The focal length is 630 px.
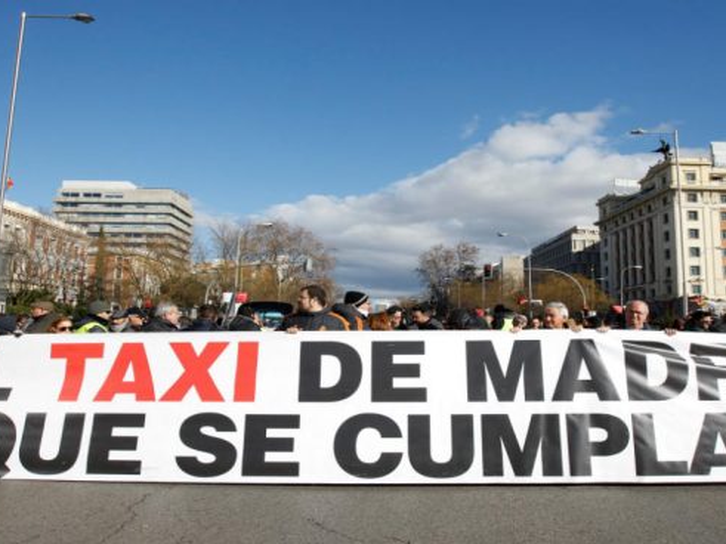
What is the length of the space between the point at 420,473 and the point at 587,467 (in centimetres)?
134

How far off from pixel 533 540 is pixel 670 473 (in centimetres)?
182

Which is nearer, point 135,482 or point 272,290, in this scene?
point 135,482

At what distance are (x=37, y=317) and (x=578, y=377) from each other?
257 inches

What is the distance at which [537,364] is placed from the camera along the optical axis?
209 inches

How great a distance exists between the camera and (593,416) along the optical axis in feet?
16.7

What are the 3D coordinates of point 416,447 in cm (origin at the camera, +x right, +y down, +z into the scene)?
(44, 143, 511)

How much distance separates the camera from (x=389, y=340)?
5.52 metres

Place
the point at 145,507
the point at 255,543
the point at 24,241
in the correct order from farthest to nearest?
1. the point at 24,241
2. the point at 145,507
3. the point at 255,543

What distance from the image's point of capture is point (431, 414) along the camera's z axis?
518 centimetres

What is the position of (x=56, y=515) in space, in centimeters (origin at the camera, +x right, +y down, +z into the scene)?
(-211, 168, 445)

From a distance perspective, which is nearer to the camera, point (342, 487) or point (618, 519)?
point (618, 519)

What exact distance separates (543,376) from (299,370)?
209cm

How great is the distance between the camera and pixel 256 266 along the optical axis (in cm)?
5904

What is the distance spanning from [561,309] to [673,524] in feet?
9.99

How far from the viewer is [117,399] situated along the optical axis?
5507mm

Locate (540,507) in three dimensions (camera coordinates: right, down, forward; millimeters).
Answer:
(1270, 1688, 4426)

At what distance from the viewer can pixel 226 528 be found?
4.13m

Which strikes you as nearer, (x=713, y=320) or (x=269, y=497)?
(x=269, y=497)

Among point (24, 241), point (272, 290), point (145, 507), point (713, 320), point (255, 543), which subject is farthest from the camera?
point (272, 290)

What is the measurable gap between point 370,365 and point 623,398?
7.03 feet

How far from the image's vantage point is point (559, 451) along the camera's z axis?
499cm

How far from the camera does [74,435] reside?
542 centimetres
